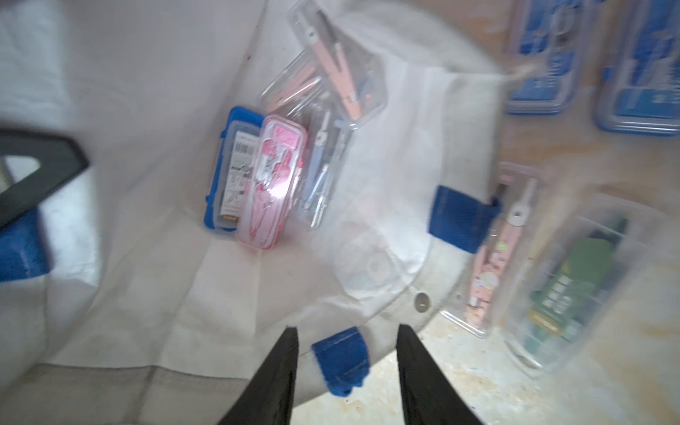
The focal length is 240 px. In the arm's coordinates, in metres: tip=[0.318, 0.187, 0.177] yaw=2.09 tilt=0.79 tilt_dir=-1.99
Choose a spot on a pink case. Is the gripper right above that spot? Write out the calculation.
Pink case: pixel (275, 173)
Going straight down, the gripper lands at: (428, 288)
Error right in the image ≈ -0.151 m
Error up in the image ≈ 0.116 m
Image right, in the arm's axes = (cos(yaw), sin(yaw)) = (cos(2.09), sin(2.09)) = (-0.496, 0.868)
Image up, in the arm's axes = (-sin(yaw), cos(yaw)) = (-0.868, -0.496)
Move = error right * image right + error up * image up = -0.151 * (-0.496, 0.868) + 0.116 * (-0.868, -0.496) = (-0.026, -0.189) m
Target = tip + move = (0.318, 0.187) + (-0.026, -0.189) = (0.292, -0.002) m
Length of the move = sqrt((-0.026)^2 + (-0.189)^2) = 0.191 m
Lined up (within 0.02 m)? 0.191 >= 0.02, so no
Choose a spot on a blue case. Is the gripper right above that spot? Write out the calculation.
Blue case: pixel (244, 118)
Going straight down, the gripper lands at: (428, 288)
Error right in the image ≈ -0.175 m
Error up in the image ≈ 0.172 m
Image right, in the arm's axes = (cos(yaw), sin(yaw)) = (cos(2.09), sin(2.09)) = (-0.496, 0.868)
Image up, in the arm's axes = (-sin(yaw), cos(yaw)) = (-0.868, -0.496)
Move = error right * image right + error up * image up = -0.175 * (-0.496, 0.868) + 0.172 * (-0.868, -0.496) = (-0.062, -0.237) m
Target = tip + move = (0.318, 0.187) + (-0.062, -0.237) = (0.256, -0.050) m
Length of the move = sqrt((-0.062)^2 + (-0.237)^2) = 0.245 m
Lined up (within 0.02 m)? 0.245 >= 0.02, so no
